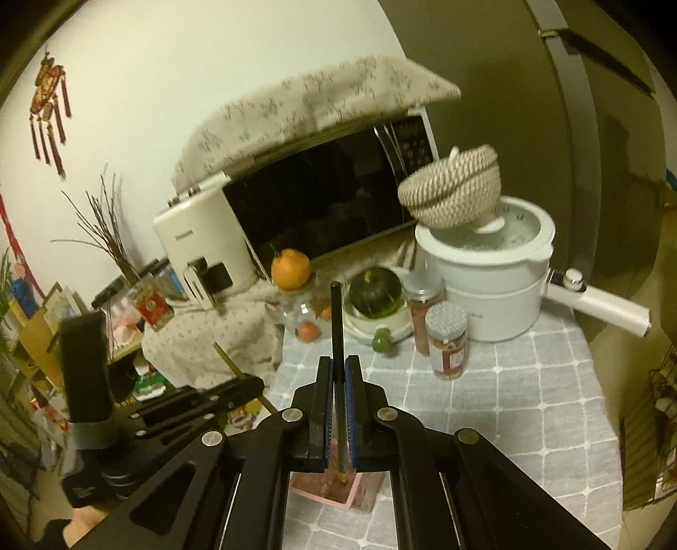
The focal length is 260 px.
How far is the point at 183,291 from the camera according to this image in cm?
69.6

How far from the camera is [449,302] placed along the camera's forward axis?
33.9 cm

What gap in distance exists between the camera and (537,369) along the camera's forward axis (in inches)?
12.16

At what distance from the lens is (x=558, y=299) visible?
0.956 ft

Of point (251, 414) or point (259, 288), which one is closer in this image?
point (259, 288)

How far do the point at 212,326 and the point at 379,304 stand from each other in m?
0.443

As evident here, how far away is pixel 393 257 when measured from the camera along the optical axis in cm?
64.3

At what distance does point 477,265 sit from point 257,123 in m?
0.434

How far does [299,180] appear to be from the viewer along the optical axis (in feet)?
1.550

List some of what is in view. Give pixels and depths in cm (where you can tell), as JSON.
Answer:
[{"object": "black chopstick", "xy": [337, 334]}, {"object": "pink holder", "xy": [339, 487], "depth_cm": 28.7}]

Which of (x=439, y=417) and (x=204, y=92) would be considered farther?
(x=204, y=92)

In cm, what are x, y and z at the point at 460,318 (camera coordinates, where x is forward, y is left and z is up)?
(31.2, -15.6, -2.7)

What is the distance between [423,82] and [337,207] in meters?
0.327

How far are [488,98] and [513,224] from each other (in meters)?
0.359

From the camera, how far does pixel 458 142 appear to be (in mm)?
616

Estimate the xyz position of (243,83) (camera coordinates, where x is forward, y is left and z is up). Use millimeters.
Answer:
(560, 302, 663)

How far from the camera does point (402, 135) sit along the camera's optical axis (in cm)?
44.9

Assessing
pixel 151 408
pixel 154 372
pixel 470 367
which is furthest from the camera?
pixel 154 372
